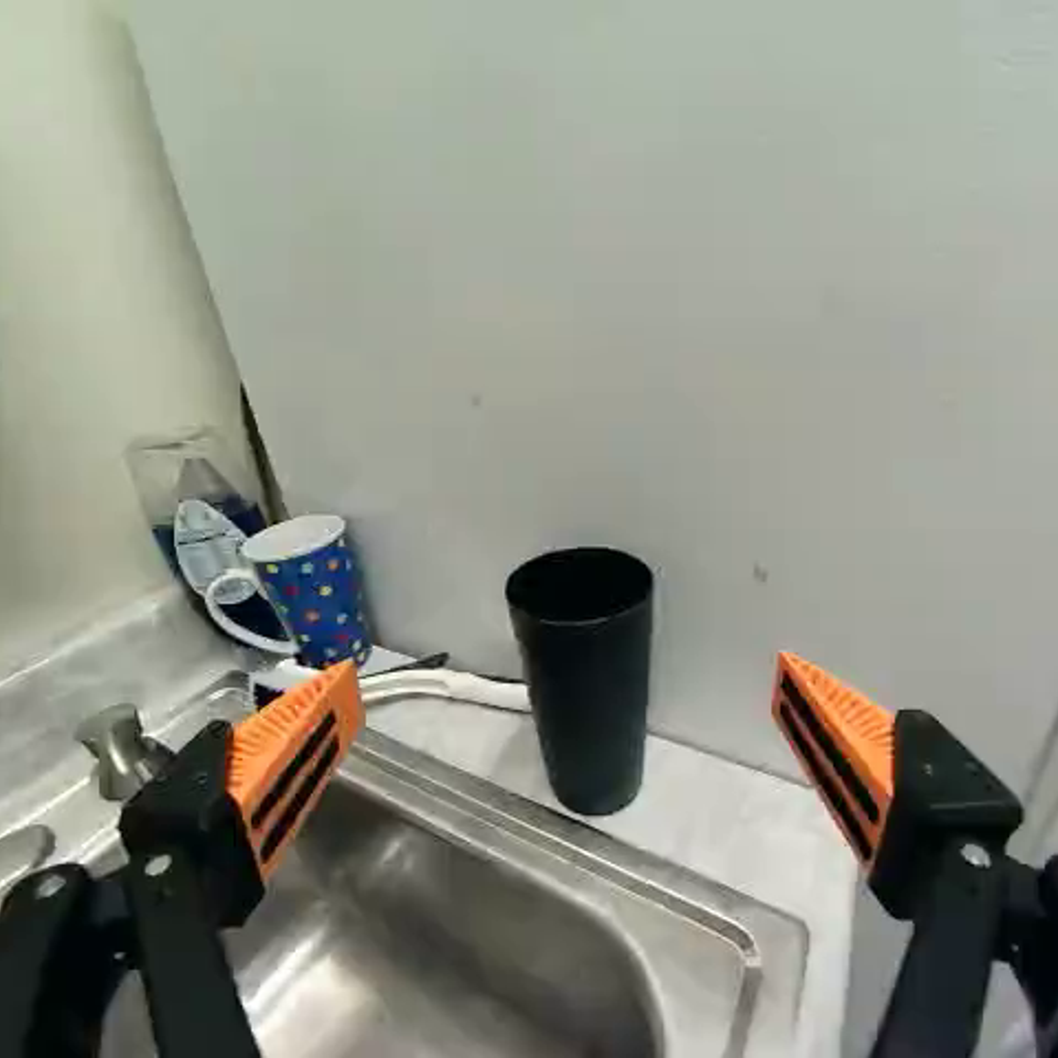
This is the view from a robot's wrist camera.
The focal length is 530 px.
Prompt: The cup length?
Response: Approx. 18.7 cm.

Prompt: Exceeds 5 cm in width: the cup?
Response: Yes.

Prompt: How much distance separates the camera from the cup?
Response: Approx. 31.7 cm.

Prompt: Which is more close to camera, the pale counter or the flat grey panel?
Response: The flat grey panel.

